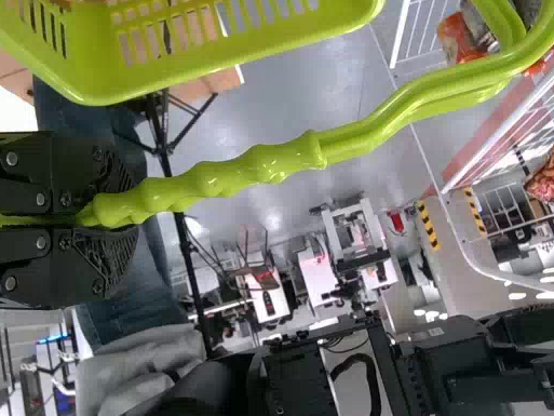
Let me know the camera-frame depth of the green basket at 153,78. Roughly 36.2 centimetres.
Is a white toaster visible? No
